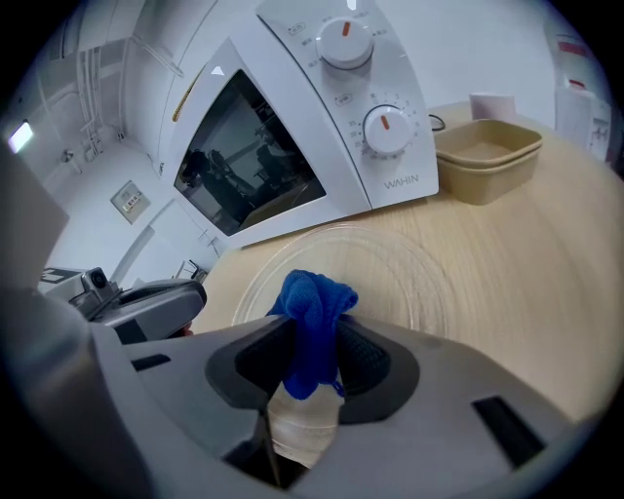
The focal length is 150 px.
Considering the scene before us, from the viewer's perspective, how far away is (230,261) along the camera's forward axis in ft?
1.197

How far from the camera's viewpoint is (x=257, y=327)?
74 mm

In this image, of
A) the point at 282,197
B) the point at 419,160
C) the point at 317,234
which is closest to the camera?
the point at 419,160

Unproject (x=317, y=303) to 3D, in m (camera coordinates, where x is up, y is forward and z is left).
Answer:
(-0.038, 0.093, -0.002)

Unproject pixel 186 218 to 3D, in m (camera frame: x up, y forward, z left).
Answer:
(0.457, 1.974, 2.111)

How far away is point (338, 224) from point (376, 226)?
5.5cm

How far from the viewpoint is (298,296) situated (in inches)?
3.88

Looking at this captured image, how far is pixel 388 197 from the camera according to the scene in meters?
0.152

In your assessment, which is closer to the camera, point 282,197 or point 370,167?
point 370,167

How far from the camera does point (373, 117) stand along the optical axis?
8.6cm

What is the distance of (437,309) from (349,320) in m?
0.069

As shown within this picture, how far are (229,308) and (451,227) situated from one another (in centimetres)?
33.3

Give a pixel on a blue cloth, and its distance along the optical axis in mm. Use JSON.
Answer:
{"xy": [313, 311], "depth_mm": 92}

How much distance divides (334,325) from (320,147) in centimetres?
13.9

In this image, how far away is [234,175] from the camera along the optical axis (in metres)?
0.184

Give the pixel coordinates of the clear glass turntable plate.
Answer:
[391, 263]

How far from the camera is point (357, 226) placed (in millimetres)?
188

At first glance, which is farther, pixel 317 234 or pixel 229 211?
pixel 229 211

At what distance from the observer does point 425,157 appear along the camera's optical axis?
106mm
